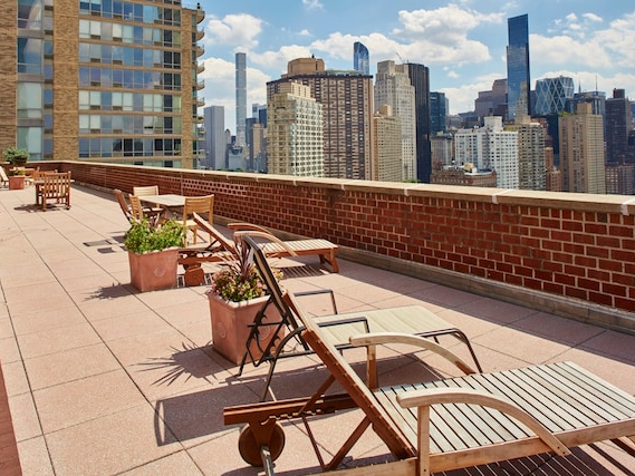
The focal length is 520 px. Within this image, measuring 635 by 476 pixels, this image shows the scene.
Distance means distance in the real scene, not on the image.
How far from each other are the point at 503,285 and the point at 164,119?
56067 mm

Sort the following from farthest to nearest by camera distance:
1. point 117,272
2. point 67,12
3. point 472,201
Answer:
point 67,12 → point 117,272 → point 472,201

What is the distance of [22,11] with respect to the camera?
44.5 meters

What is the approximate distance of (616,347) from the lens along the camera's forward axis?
414 centimetres

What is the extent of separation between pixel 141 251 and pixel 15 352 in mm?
1907

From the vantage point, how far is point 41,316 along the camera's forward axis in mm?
5178

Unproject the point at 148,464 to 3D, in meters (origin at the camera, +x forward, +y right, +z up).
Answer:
(2.65, -0.87, -1.16)

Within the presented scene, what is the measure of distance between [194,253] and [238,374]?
9.72 ft

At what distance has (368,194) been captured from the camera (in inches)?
287

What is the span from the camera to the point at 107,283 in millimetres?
6439

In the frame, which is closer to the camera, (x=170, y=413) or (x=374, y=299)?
(x=170, y=413)

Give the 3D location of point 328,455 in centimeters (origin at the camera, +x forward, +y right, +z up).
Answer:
(272, 6, -114)

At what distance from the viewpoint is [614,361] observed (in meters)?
3.85

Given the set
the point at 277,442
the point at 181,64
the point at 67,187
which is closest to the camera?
the point at 277,442

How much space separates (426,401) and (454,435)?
13.6 inches

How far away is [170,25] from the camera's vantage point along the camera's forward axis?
186ft

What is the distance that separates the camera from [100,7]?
51409 millimetres

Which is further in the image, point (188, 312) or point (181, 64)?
point (181, 64)

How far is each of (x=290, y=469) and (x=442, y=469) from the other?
2.80 ft

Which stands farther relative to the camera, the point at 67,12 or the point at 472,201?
the point at 67,12

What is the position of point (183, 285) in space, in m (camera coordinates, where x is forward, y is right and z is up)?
(6.27, -1.63, -0.58)

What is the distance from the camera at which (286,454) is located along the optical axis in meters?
2.74

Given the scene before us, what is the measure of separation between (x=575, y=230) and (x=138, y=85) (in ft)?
185
